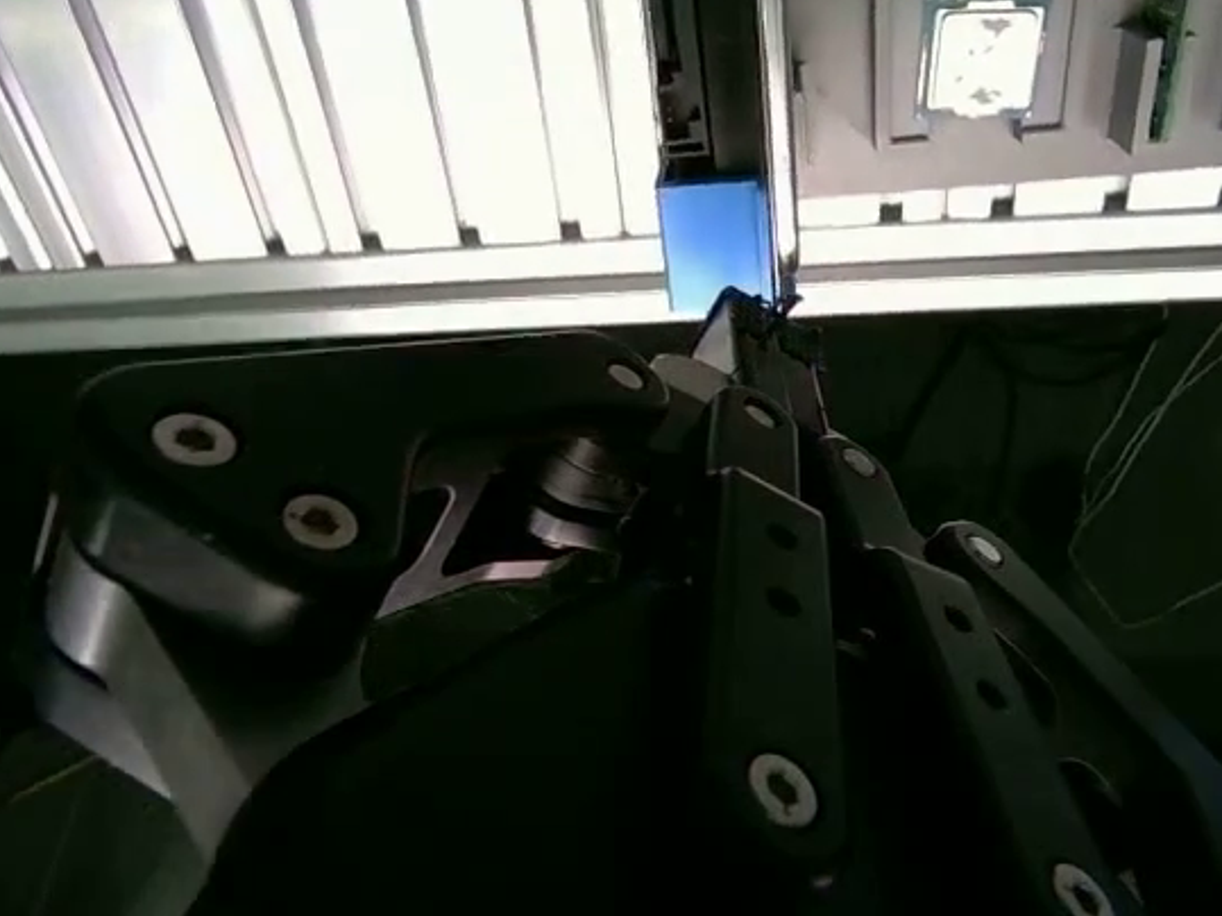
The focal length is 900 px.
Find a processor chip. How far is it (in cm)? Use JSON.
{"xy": [982, 41], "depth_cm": 27.4}
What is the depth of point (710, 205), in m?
0.166
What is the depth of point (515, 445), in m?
0.102
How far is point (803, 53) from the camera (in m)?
0.291
